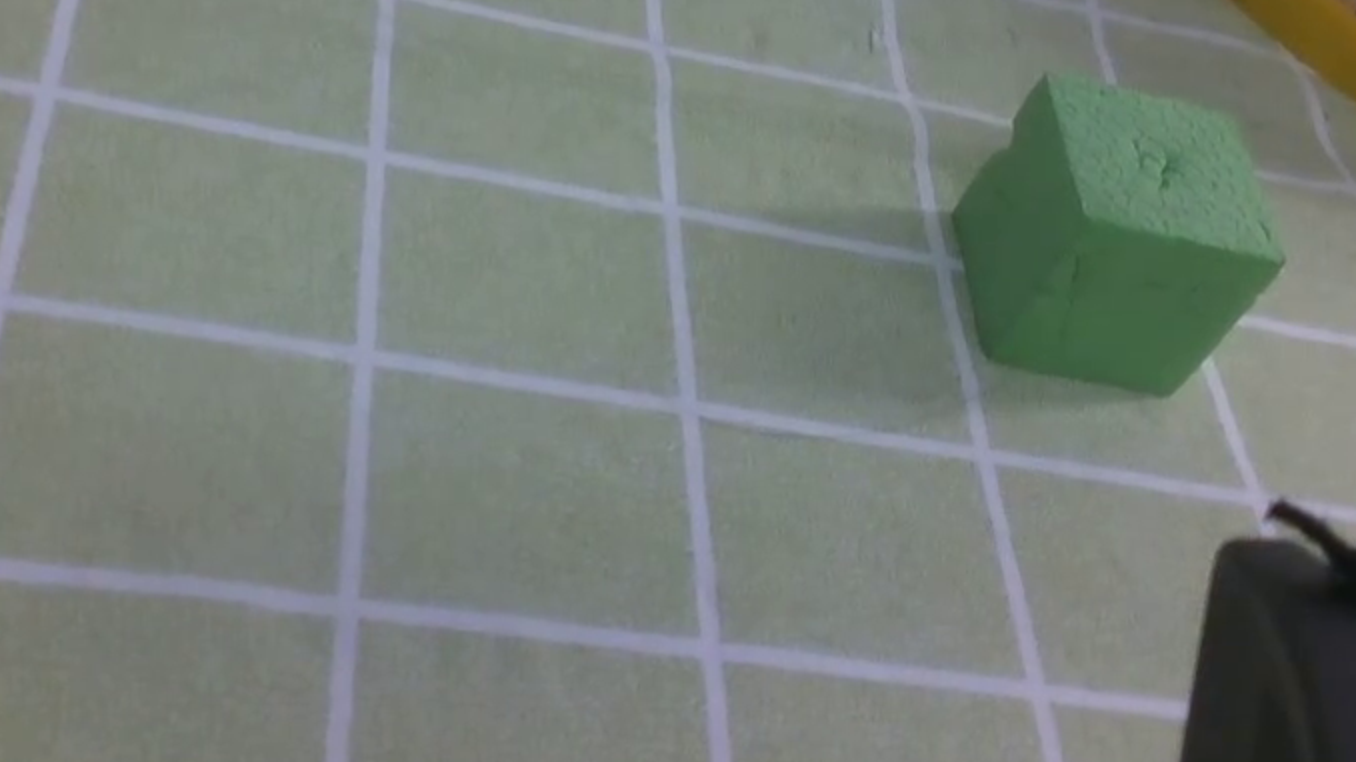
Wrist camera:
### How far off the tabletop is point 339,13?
0 mm

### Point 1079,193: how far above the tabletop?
32 mm

